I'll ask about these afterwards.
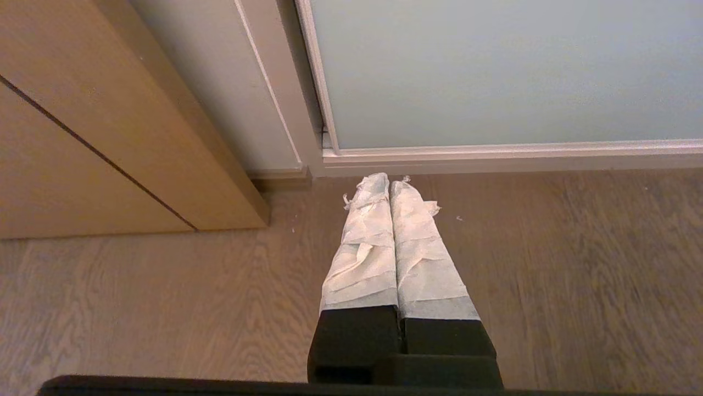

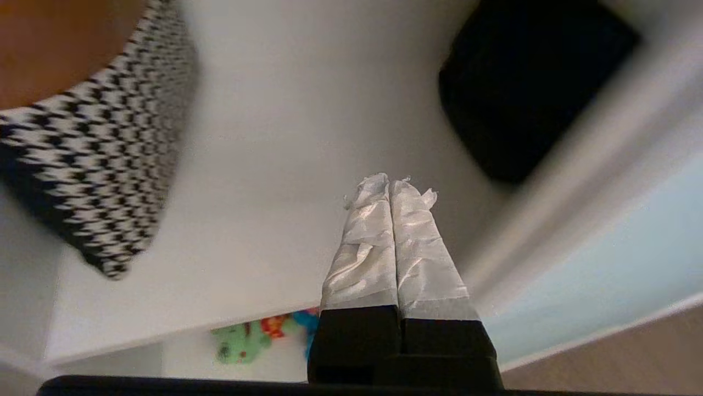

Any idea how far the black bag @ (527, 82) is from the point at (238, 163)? 0.466 meters
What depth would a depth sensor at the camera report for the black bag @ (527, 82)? 0.562 meters
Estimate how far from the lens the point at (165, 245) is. 0.429 meters
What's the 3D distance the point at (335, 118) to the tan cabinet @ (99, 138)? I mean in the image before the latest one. 0.359 meters
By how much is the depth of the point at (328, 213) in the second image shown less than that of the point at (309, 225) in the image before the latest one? 0.253 meters
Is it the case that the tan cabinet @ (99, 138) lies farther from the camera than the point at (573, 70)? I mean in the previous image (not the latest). No
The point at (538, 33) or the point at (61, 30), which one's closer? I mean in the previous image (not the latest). The point at (61, 30)
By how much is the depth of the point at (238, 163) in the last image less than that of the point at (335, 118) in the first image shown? 0.117 meters
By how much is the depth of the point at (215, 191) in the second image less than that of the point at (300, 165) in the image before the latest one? 0.250 meters
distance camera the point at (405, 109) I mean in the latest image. 0.692 meters
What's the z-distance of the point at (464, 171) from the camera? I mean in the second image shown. 0.603 meters
